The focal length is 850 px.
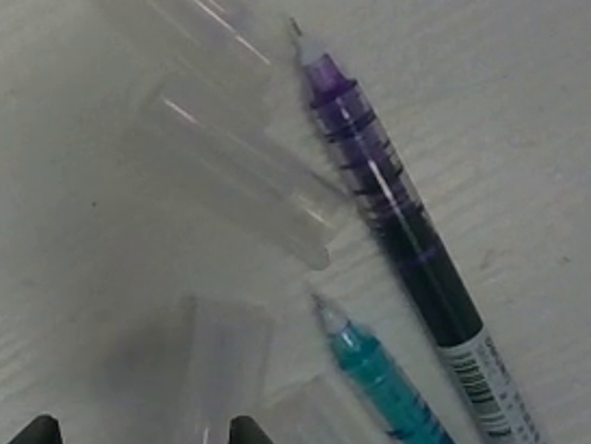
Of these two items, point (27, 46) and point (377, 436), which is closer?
point (27, 46)

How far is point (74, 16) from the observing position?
0.473 feet

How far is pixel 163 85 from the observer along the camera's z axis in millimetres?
148

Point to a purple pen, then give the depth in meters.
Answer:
(418, 269), 0.155 meters

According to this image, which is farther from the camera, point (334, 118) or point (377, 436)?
point (377, 436)

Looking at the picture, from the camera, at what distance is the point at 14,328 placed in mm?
156

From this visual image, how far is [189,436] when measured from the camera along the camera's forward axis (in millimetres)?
166

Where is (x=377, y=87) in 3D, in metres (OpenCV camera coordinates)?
(0.014, -0.023, 0.153)

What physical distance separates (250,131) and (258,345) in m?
0.041

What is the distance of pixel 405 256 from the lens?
154 mm

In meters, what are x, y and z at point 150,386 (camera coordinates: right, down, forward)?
(-0.029, 0.032, 0.162)

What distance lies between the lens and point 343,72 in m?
0.152

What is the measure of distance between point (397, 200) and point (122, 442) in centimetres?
7.2

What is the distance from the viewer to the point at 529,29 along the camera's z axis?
154 millimetres

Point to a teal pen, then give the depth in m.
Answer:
(408,432), 0.163 m

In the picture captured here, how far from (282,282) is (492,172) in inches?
1.67

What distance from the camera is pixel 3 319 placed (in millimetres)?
156

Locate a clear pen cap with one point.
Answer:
(217, 380)

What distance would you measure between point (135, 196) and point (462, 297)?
2.44 inches
